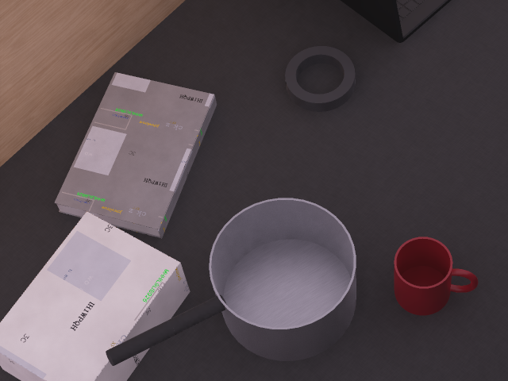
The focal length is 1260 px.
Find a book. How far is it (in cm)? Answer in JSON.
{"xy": [137, 154], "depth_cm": 192.0}
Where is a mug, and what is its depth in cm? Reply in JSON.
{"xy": [426, 271], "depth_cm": 180.0}
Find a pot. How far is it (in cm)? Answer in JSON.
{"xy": [273, 283], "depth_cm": 181.4}
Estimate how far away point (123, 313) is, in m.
1.712
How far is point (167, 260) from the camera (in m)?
1.746
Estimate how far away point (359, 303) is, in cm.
178.9
